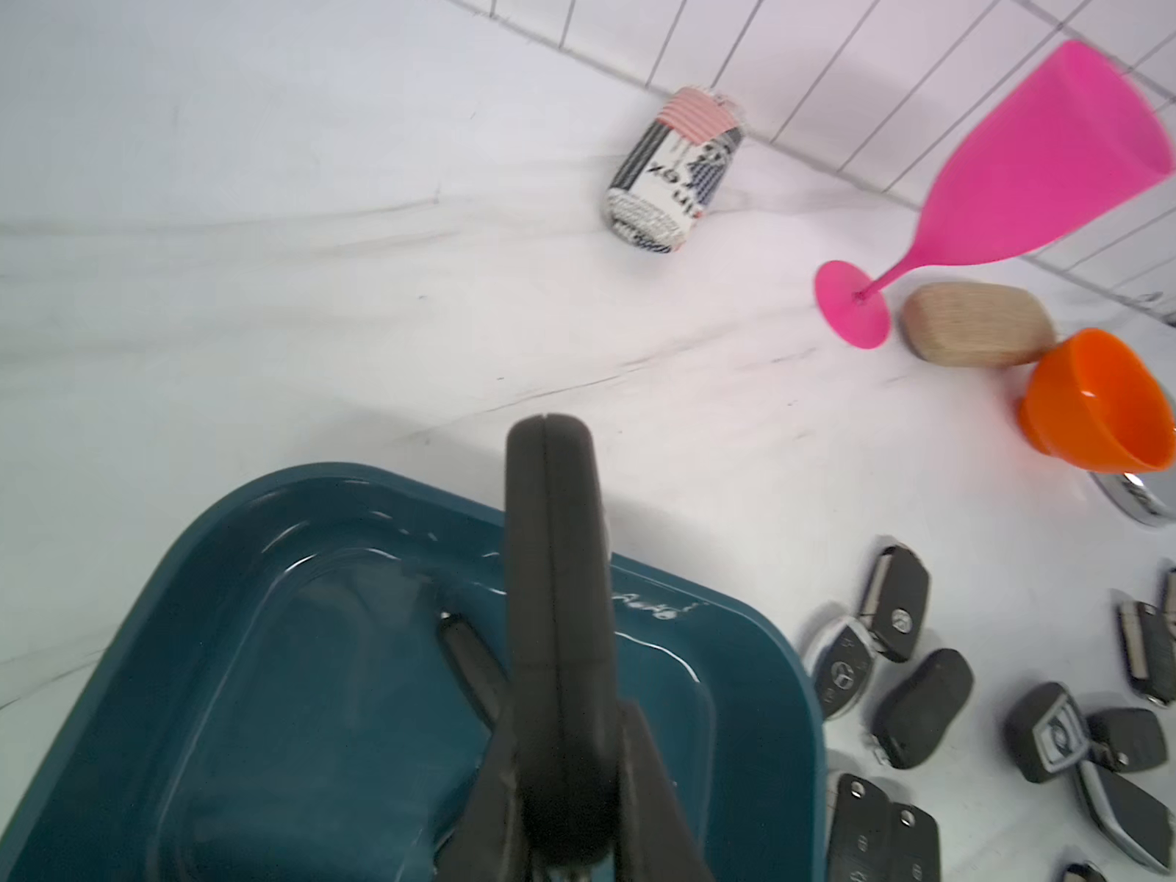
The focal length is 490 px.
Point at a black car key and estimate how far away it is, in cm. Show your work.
Position in the image: (915, 714)
Endpoints: (901, 684), (946, 729)
Span in pixels = sqrt((946 - 901)**2 + (729 - 684)**2) = 64 px
Real span ~ 3.4 cm
Depth = focal length * real span / span in pixels = 490 * 3.4 / 64 = 26.0 cm
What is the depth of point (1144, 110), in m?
0.254
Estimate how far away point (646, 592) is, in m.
0.206
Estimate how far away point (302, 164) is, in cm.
27.1
